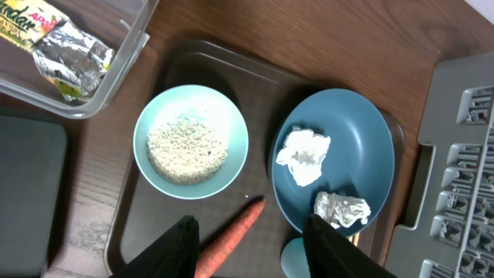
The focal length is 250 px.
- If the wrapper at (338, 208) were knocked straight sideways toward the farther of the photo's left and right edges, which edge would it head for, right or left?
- Left
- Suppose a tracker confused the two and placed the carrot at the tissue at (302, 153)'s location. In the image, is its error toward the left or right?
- Right
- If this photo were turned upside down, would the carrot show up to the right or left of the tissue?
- Right
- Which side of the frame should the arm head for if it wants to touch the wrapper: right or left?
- Right
